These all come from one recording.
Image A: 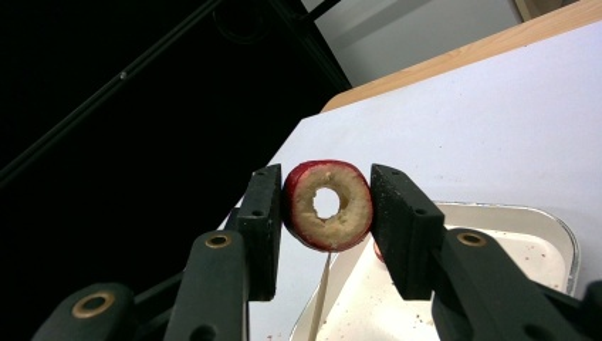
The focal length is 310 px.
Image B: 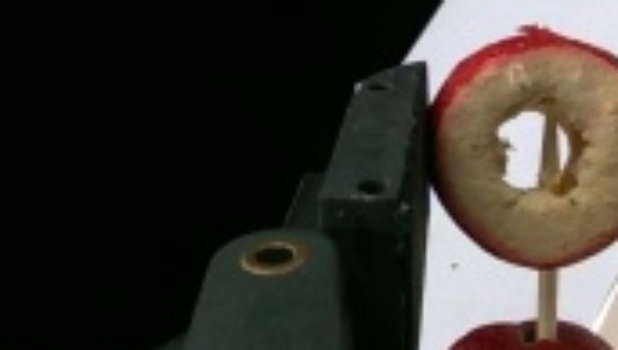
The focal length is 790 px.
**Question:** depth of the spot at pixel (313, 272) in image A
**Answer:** Close to 29.0 cm.

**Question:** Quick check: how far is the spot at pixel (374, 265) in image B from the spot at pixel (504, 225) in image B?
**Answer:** roughly 1.8 cm

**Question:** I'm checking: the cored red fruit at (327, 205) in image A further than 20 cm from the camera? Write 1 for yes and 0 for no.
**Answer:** 1

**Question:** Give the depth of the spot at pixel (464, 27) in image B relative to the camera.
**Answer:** The camera is 51.1 cm from the spot at pixel (464, 27) in image B.

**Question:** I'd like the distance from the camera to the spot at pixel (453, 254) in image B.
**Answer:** The depth is 35.2 cm.

